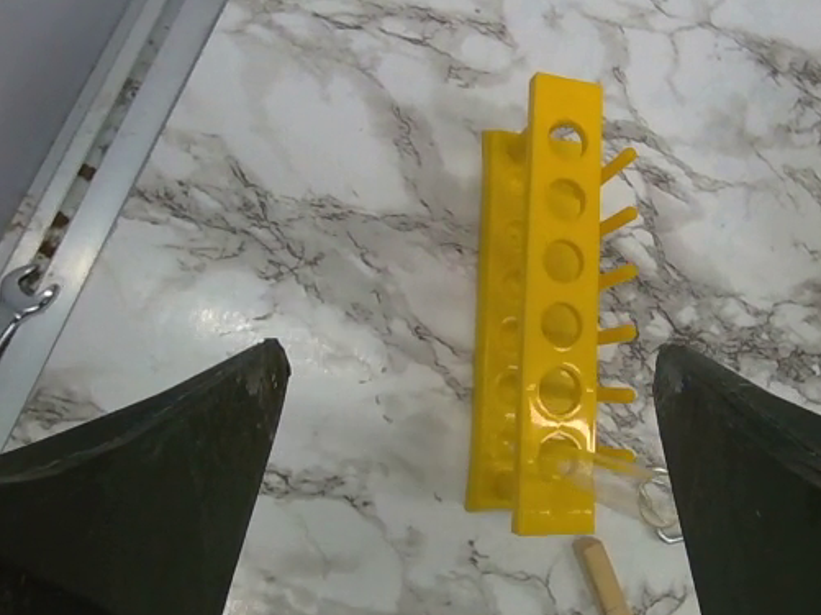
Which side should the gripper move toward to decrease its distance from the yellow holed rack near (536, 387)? Right
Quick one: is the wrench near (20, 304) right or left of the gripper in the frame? Left
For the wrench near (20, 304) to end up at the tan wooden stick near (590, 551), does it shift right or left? Right
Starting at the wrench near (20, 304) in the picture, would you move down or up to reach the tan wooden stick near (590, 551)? Down
